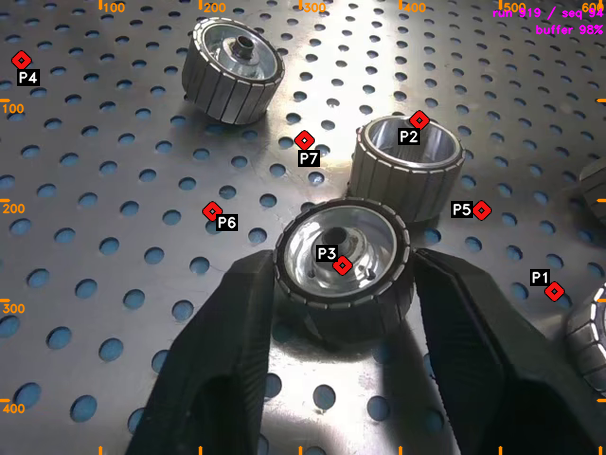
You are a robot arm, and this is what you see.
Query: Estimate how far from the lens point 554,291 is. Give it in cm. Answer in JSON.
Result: {"result_cm": 12.3}
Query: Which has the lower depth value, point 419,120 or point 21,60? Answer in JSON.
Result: {"result": "point 419,120"}
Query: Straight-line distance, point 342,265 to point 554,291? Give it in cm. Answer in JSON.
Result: {"result_cm": 8.0}
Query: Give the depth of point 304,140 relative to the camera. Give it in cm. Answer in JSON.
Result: {"result_cm": 15.1}
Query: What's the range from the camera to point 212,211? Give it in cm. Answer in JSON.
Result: {"result_cm": 12.7}
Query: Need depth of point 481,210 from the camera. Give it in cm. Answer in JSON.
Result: {"result_cm": 13.9}
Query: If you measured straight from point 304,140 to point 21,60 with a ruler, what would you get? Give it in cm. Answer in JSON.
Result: {"result_cm": 13.0}
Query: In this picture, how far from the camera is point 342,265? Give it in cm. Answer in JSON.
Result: {"result_cm": 9.7}
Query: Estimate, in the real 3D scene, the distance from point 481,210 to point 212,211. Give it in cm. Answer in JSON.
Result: {"result_cm": 9.9}
